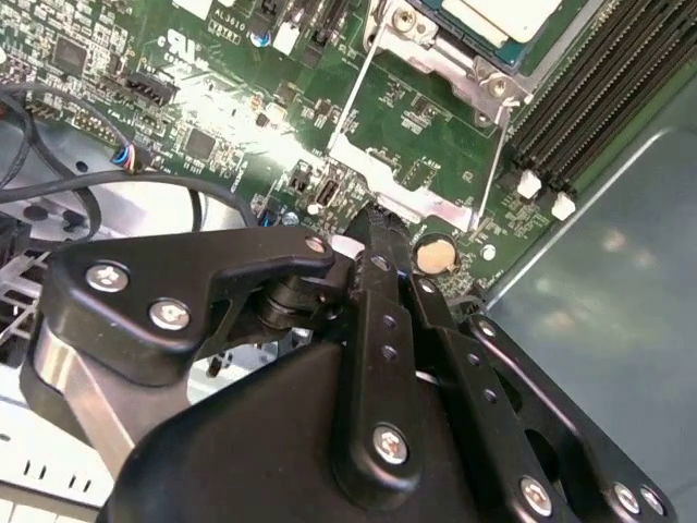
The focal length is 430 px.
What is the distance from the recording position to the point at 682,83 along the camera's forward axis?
0.175 meters

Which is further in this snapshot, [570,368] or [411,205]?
[570,368]

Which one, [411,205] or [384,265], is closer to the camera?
[384,265]

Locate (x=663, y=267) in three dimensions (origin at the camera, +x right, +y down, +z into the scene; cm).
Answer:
(15.5, 0.4, 20.9)

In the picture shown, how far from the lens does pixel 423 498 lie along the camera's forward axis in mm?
64

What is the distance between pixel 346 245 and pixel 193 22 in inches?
4.30

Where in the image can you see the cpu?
[496, 14]

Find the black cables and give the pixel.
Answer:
[64,185]

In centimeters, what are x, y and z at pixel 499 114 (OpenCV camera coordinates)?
(6.5, -6.1, 18.2)

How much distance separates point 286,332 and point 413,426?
0.051 m

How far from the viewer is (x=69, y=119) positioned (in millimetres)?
185

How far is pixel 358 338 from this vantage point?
0.083 meters

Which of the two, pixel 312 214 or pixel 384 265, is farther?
pixel 312 214

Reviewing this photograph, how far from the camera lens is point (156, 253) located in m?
0.081

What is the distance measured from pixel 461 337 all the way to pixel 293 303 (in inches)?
1.73

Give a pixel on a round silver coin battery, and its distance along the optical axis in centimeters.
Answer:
(436, 255), 21.5 centimeters

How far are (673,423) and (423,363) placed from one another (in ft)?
0.895

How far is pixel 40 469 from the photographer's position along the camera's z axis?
18.4 centimetres

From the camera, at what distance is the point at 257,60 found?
172mm

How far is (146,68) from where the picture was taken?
17.4cm
